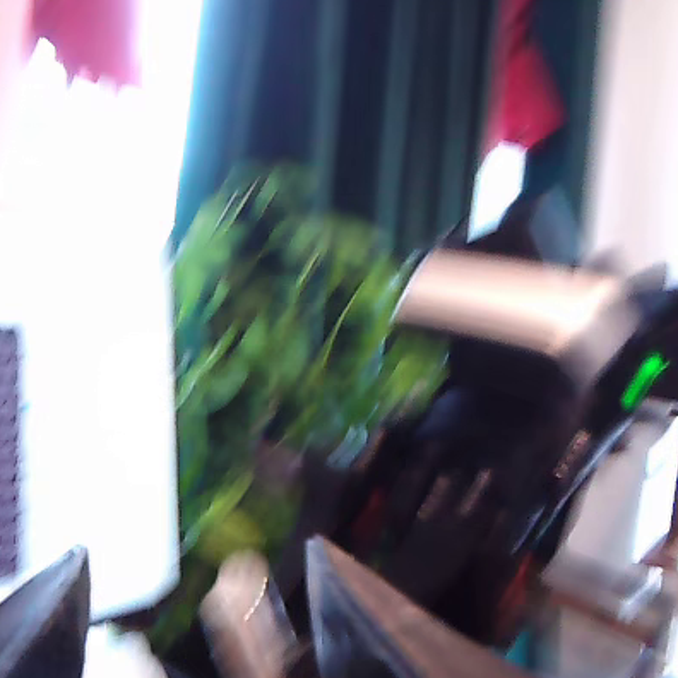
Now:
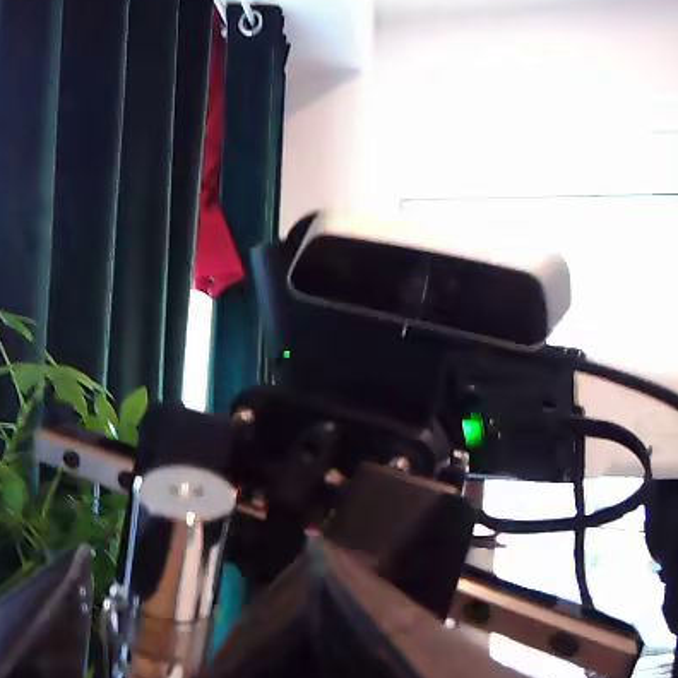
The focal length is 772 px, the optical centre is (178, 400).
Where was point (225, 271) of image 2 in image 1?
[537, 115]
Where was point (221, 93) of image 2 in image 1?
out of view
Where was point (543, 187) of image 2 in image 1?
out of view
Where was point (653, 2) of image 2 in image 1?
out of view
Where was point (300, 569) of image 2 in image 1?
moved
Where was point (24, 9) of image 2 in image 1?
out of view
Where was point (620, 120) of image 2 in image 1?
out of view
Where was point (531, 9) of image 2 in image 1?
out of view
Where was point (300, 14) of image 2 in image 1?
out of view
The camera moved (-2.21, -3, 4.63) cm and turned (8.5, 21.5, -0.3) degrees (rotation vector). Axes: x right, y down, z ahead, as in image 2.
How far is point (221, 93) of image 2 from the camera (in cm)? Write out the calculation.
Same point in image 1: out of view, so can't triangulate
Depth ~ 220.0 cm
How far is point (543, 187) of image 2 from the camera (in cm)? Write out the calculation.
Same point in image 1: out of view, so can't triangulate
Depth ~ 233.9 cm
